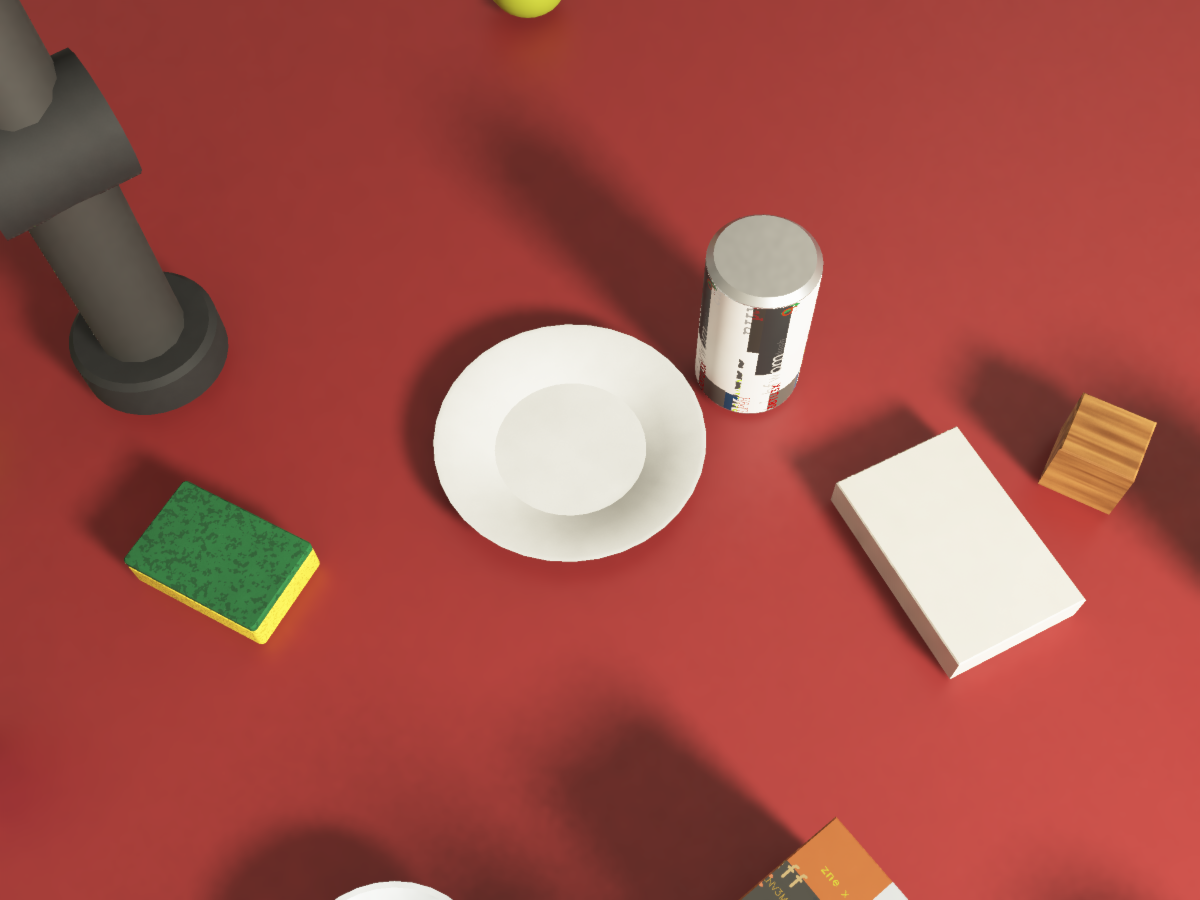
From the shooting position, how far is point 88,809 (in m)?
0.69

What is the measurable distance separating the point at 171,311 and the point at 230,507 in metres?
0.13

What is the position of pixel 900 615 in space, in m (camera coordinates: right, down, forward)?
(0.174, 0.096, 0.738)

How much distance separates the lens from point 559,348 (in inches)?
32.11

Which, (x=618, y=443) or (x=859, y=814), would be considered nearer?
(x=859, y=814)

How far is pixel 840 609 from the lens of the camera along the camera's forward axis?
740 millimetres

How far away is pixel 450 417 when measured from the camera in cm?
78.8

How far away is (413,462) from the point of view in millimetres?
791

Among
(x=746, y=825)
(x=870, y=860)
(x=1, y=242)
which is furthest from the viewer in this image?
(x=1, y=242)

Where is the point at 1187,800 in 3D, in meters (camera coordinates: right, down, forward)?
(0.316, 0.189, 0.685)

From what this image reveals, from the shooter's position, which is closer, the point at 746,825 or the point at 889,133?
the point at 746,825

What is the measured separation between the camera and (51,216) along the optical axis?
660 mm

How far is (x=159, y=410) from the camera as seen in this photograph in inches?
31.62

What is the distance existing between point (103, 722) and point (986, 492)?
1.715ft

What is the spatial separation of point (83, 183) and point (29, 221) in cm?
3.4

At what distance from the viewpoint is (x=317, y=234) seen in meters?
0.88

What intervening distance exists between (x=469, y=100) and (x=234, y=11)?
0.21 m
